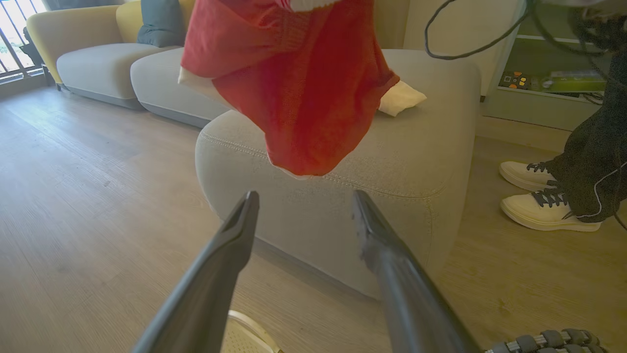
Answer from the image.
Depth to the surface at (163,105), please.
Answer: 130.0 centimeters
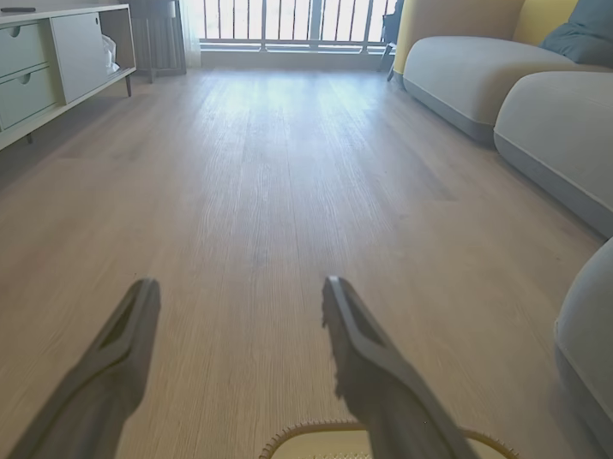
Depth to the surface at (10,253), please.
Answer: 99.4 centimeters
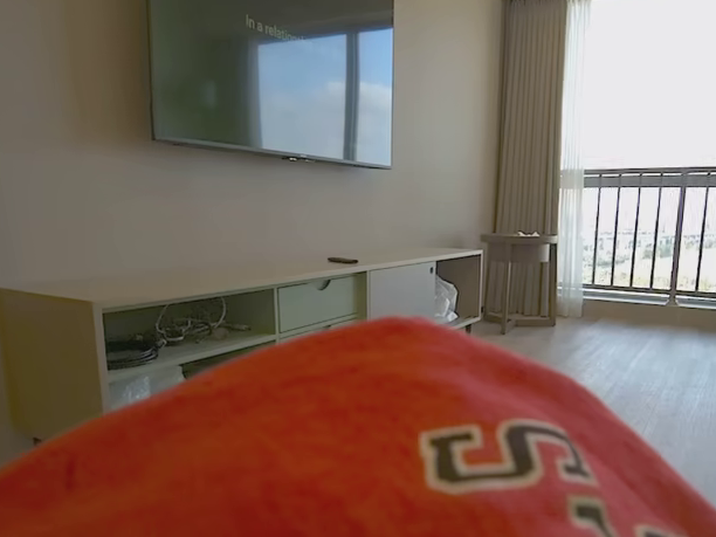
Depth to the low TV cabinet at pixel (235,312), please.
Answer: 170.6 centimeters
